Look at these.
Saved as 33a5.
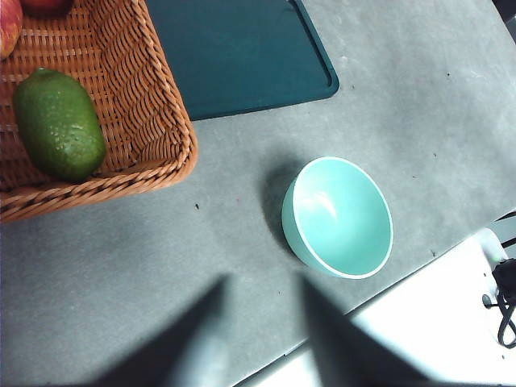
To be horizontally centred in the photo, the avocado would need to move right.
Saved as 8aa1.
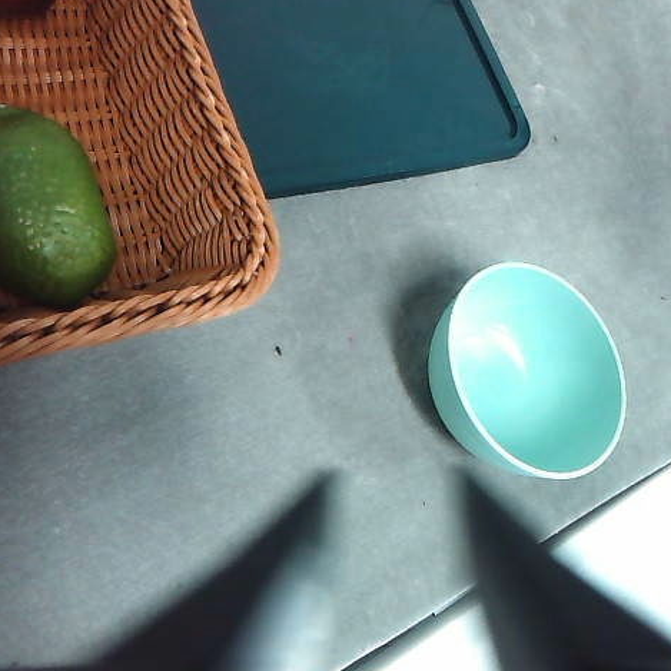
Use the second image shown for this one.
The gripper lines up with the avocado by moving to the left.
